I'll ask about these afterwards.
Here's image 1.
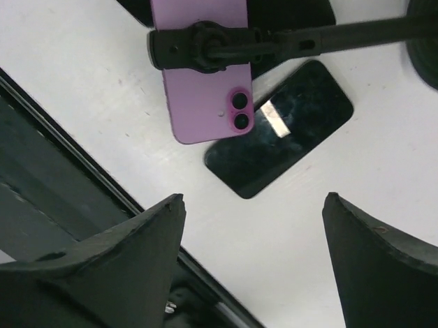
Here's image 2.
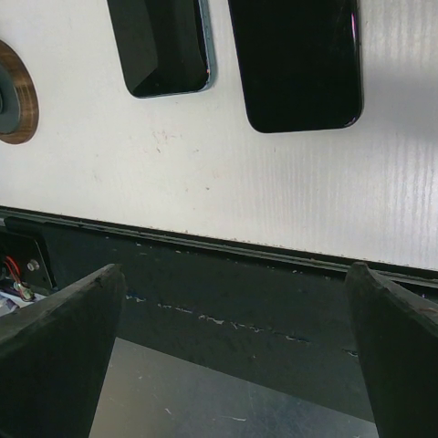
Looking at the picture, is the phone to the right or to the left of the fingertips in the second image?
right

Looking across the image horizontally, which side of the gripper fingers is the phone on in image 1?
right

